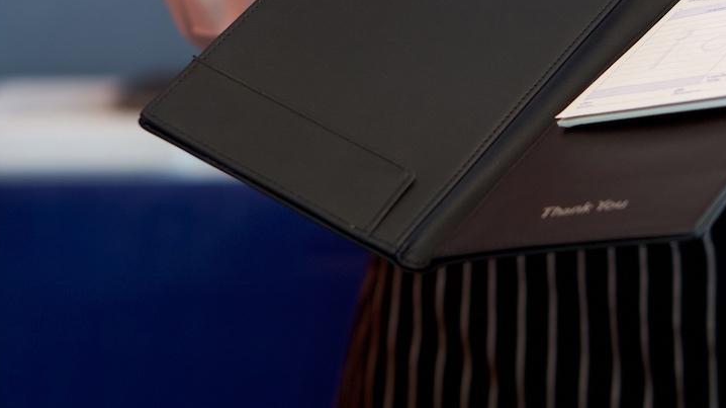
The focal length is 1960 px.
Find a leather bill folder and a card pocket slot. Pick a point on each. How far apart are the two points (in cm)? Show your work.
Leather bill folder: pixel (474, 81), depth: about 70.1 cm
Card pocket slot: pixel (278, 150), depth: about 66.1 cm
Difference across the image: about 6.7 cm
Depth difference = 70.1 - 66.1 = 4.0 cm
Distance = sqrt(difference across the image^2 + depth difference^2) = sqrt(6.7^2 + 4.0^2) = 7.8 cm
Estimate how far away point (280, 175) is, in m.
0.653
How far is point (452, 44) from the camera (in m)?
0.708
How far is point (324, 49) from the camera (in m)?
0.692
